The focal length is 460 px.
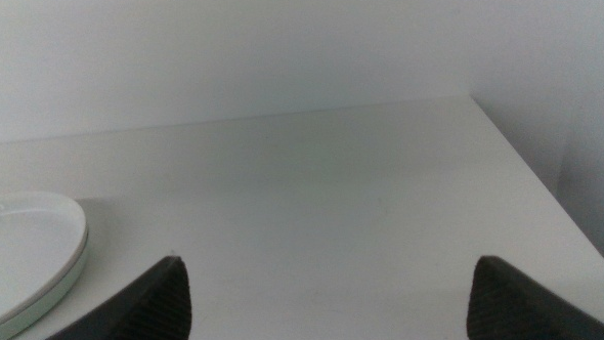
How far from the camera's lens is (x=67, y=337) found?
0.08 meters

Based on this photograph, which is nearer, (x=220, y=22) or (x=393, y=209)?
(x=393, y=209)

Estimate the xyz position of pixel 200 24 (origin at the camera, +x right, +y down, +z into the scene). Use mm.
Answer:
(-128, -184, 583)

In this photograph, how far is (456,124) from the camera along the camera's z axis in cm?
56.6

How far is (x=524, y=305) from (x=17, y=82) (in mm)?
688

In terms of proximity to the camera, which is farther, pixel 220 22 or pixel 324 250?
pixel 220 22

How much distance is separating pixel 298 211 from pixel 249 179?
0.286ft

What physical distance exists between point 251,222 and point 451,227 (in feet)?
0.58

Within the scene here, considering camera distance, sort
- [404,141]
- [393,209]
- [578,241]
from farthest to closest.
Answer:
[404,141] → [393,209] → [578,241]

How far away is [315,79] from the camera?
62.3 cm

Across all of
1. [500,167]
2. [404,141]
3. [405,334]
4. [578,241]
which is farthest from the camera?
[404,141]

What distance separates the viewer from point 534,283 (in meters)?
0.10

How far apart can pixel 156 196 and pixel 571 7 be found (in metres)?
0.55

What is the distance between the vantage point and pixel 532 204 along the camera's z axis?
0.41 m

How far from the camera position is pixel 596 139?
60.4cm

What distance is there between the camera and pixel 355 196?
1.477ft

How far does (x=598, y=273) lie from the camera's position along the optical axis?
331mm

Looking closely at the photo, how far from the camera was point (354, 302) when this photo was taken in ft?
1.07

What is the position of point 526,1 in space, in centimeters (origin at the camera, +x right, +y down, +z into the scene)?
(27.9, -20.9, 58.0)

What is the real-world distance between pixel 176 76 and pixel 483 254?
44.3 cm

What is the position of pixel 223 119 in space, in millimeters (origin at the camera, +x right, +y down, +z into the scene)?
(-110, -71, 649)

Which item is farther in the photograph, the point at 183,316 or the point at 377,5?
the point at 377,5

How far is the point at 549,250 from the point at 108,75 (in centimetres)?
54.8
